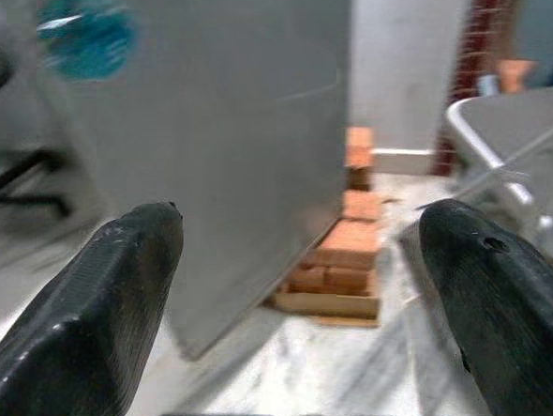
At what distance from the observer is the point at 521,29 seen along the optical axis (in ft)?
2.87

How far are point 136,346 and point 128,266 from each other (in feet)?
0.06

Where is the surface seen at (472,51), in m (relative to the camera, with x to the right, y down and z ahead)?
(0.497, -0.396, 0.944)

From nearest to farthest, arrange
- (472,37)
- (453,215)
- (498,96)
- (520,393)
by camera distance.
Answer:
(520,393) → (453,215) → (498,96) → (472,37)

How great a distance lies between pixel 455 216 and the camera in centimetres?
8.8

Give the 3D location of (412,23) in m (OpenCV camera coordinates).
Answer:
(0.341, -0.460, 0.934)

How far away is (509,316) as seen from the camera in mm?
66

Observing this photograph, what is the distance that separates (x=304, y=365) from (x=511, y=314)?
32.24 inches

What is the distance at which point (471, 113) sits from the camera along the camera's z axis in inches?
30.57

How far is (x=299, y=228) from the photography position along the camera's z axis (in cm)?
84.9

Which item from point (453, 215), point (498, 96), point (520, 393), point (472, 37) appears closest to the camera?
point (520, 393)

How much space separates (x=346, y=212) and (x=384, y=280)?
210 millimetres

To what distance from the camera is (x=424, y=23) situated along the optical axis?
928 millimetres

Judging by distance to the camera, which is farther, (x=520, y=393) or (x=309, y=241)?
(x=309, y=241)

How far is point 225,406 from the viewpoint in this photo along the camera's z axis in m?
0.77

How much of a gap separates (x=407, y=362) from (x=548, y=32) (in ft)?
2.68

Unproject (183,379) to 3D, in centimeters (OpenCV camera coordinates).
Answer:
(-20.1, 37.0, 81.9)

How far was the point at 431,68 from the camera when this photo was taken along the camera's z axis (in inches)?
39.20

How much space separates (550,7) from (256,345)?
100.6cm

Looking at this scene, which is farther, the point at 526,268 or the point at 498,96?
the point at 498,96

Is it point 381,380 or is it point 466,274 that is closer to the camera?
point 466,274

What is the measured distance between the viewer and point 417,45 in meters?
0.97

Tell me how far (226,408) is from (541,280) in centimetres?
82.2
